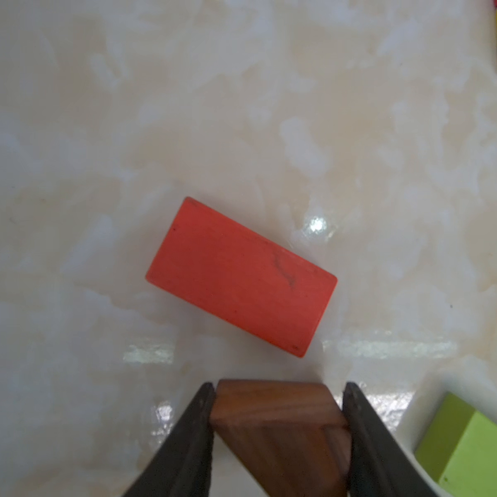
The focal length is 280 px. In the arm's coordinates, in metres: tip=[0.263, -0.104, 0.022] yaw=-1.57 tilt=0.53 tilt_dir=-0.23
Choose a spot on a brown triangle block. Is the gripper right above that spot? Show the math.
Brown triangle block: pixel (277, 413)
Where the gripper would land: (281, 399)
Error right in the image ≈ -0.004 m
Error up in the image ≈ 0.004 m
Image right, in the arm's axes = (cos(yaw), sin(yaw)) = (cos(-1.57), sin(-1.57)) = (0.001, -1.000)
Image up, in the arm's axes = (-sin(yaw), cos(yaw)) = (1.000, 0.001)
Move = error right * image right + error up * image up = -0.004 * (0.001, -1.000) + 0.004 * (1.000, 0.001) = (0.004, 0.004) m
New position = tip + move = (0.263, -0.104) + (0.004, 0.004) = (0.267, -0.100) m
Length of the move = sqrt(0.004^2 + 0.004^2) = 0.006 m
Lined up (within 0.02 m)? 0.006 < 0.02, so yes
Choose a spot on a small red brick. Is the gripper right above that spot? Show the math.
Small red brick: pixel (240, 276)
Where the gripper would land: (281, 399)
Error right in the image ≈ -0.015 m
Error up in the image ≈ 0.040 m
Image right, in the arm's axes = (cos(yaw), sin(yaw)) = (cos(-1.57), sin(-1.57)) = (0.001, -1.000)
Image up, in the arm's axes = (-sin(yaw), cos(yaw)) = (1.000, 0.001)
Move = error right * image right + error up * image up = -0.015 * (0.001, -1.000) + 0.040 * (1.000, 0.001) = (0.040, 0.015) m
New position = tip + move = (0.263, -0.104) + (0.040, 0.015) = (0.303, -0.089) m
Length of the move = sqrt(0.040^2 + 0.015^2) = 0.043 m
Lined up (within 0.02 m)? 0.043 >= 0.02, so no
